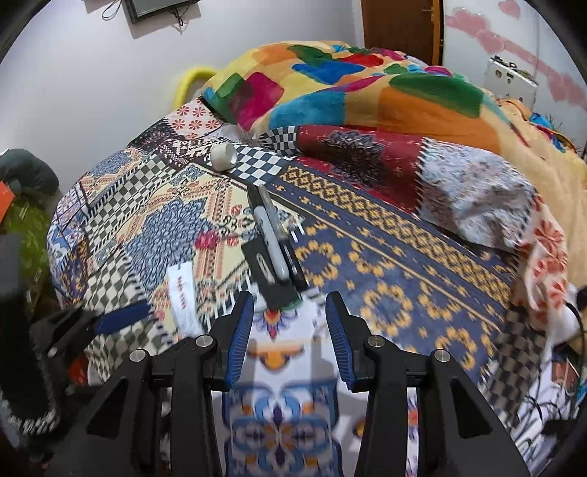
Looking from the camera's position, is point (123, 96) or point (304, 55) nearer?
point (304, 55)

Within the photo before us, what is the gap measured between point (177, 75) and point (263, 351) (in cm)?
136.0

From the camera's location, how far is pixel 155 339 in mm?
172

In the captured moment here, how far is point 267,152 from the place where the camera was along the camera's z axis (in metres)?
0.295

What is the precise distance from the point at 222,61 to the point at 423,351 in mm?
1551

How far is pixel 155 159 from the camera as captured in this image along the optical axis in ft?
1.177

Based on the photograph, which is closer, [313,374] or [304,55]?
[313,374]

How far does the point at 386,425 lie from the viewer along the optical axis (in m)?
0.039

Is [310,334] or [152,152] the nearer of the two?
[310,334]

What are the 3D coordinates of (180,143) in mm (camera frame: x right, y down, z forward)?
(-210, -196, 383)

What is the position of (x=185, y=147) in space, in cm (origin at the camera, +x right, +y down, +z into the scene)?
(-19.8, -18.7, 38.5)

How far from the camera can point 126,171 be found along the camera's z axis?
0.366 metres

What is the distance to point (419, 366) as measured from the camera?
0.061 m

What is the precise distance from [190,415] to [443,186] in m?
0.281

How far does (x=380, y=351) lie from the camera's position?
0.068 metres

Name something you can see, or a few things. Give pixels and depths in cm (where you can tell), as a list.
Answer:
- patterned pillow [422, 176]: 22.2 cm
- grey marker [272, 242]: 19.8 cm
- green floor [26, 235]
- black flat card [270, 275]: 19.0 cm

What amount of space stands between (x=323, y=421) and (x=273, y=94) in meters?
0.574

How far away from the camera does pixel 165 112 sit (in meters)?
0.966
